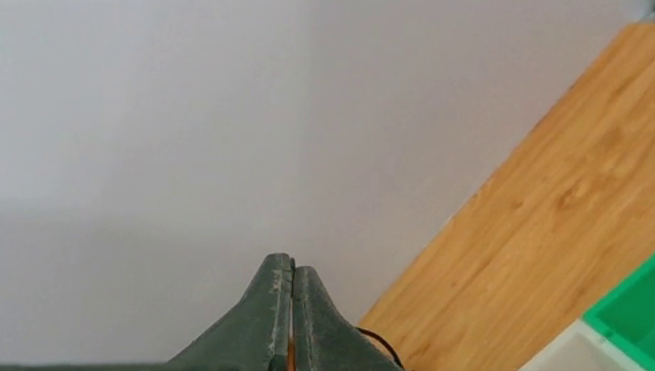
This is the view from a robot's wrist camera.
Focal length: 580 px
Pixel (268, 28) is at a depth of 72 cm.
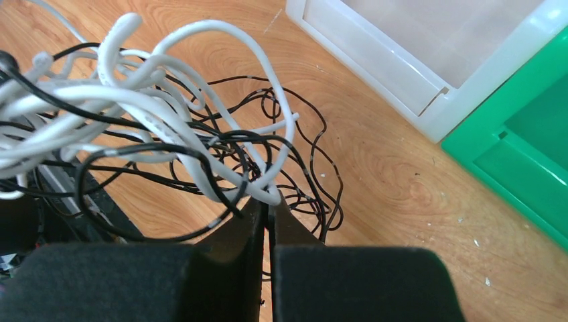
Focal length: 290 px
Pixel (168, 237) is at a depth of 24 cm.
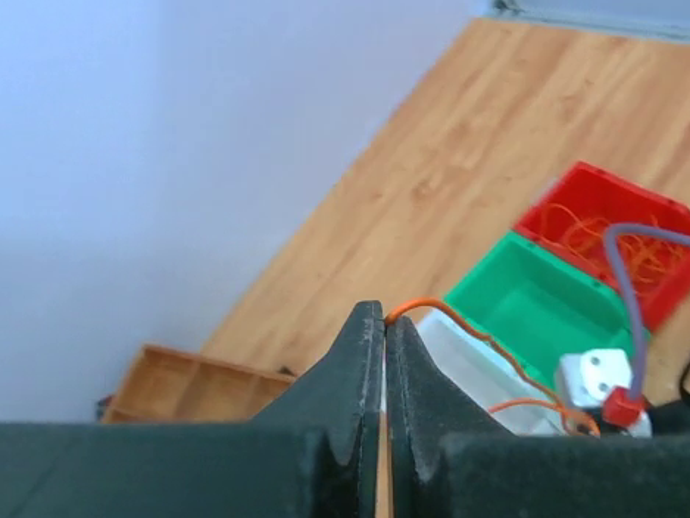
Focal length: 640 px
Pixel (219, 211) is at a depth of 87 cm.
